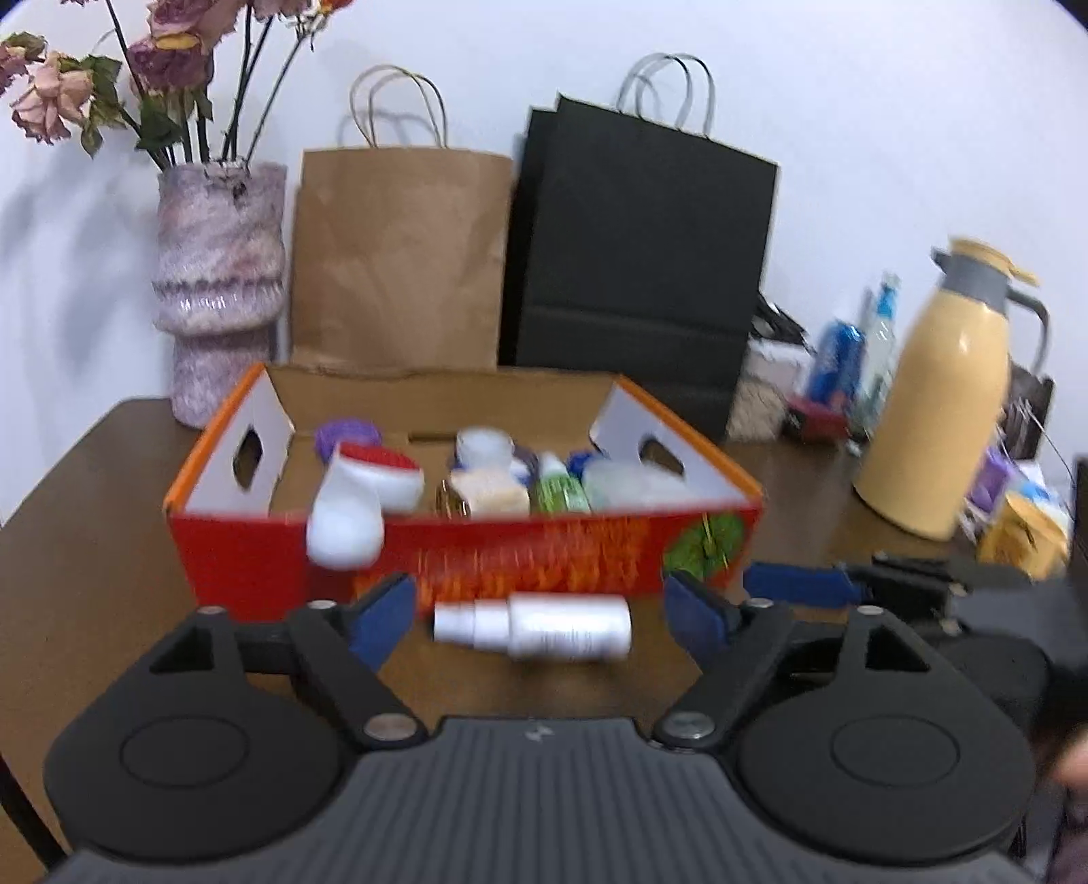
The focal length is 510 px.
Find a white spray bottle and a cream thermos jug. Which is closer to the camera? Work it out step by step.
White spray bottle: at (536, 625), depth ≈ 23.1 cm
Cream thermos jug: at (945, 394), depth ≈ 37.6 cm
Comparison: 23.1 < 37.6
Closer: white spray bottle
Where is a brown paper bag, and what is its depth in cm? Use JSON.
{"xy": [402, 258], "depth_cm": 42.4}
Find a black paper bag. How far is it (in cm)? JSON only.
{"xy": [639, 258], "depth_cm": 44.1}
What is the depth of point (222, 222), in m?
0.313
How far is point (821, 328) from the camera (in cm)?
67.3
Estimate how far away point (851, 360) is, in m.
0.640
